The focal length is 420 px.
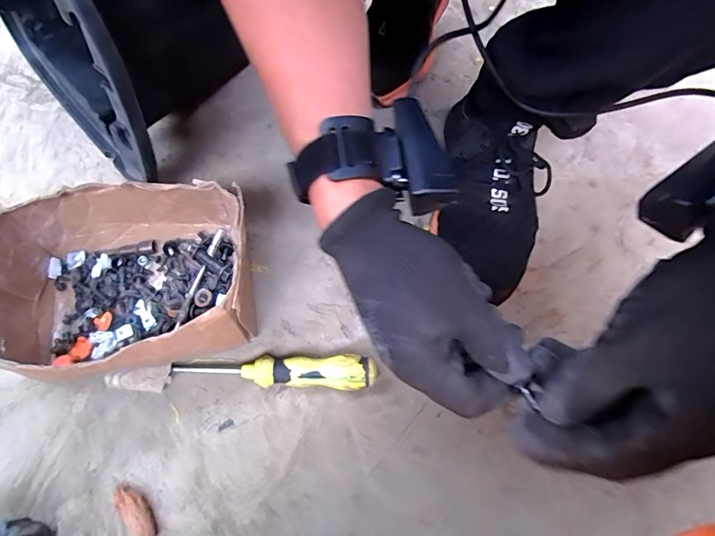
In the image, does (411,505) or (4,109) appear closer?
(411,505)

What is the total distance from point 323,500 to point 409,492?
0.245 feet

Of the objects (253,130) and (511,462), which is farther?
(253,130)

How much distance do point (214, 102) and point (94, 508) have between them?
44.5 cm

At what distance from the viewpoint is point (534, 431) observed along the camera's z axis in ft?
0.742

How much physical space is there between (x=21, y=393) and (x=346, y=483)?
302 millimetres

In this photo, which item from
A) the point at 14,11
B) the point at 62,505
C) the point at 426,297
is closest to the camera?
the point at 426,297

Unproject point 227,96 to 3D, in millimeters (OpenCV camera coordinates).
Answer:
(-164, -216, 523)

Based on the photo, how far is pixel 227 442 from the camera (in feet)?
1.212

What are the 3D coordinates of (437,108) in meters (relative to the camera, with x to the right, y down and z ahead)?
(0.102, -0.204, 0.536)

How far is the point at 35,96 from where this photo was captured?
50.1 cm

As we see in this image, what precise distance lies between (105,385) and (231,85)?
38.0 centimetres

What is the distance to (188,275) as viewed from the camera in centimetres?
41.8

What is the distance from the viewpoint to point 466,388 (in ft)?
0.773

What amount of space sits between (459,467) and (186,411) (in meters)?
0.251

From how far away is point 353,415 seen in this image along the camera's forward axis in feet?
1.268

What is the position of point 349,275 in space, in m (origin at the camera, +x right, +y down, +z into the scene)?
(-0.005, 0.004, 0.234)

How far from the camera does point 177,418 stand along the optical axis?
1.226 ft

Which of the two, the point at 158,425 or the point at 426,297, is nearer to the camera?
the point at 426,297

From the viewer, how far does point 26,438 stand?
0.358 m

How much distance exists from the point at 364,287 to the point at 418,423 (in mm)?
216

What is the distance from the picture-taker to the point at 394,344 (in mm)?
227

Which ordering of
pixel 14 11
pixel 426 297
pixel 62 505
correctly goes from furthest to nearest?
pixel 14 11 → pixel 62 505 → pixel 426 297
